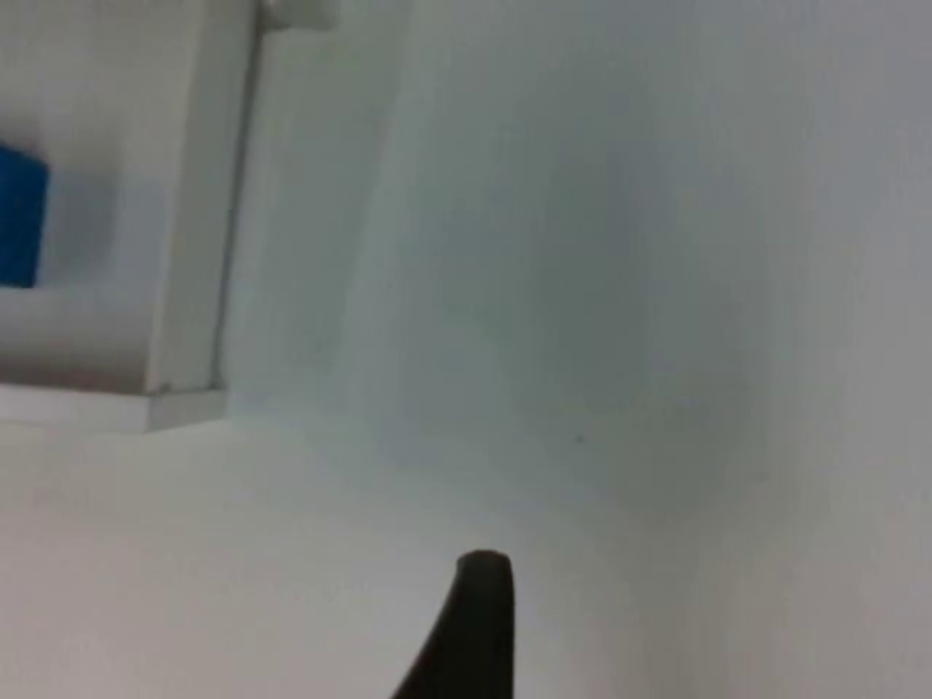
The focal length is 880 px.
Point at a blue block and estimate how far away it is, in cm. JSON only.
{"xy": [24, 175], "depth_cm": 35.3}
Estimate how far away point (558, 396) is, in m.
0.349
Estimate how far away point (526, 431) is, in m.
0.348
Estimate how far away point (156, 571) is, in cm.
34.7
